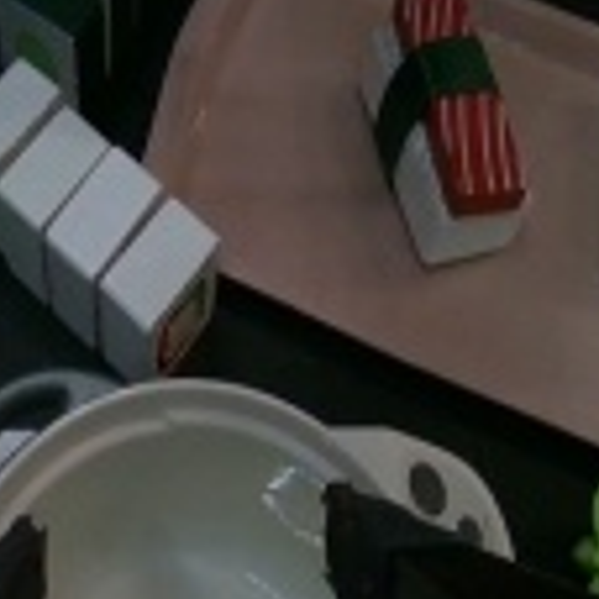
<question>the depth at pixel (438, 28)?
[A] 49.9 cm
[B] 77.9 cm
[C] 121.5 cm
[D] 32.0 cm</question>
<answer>[D] 32.0 cm</answer>
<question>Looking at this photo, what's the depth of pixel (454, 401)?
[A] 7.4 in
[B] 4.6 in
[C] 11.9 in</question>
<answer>[C] 11.9 in</answer>
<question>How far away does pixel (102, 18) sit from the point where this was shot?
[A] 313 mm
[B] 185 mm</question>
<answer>[A] 313 mm</answer>
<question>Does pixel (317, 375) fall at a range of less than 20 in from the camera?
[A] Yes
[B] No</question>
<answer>[A] Yes</answer>
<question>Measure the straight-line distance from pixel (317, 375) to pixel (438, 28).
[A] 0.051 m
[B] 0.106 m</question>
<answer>[B] 0.106 m</answer>
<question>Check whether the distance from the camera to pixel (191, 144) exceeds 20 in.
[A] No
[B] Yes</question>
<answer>[A] No</answer>
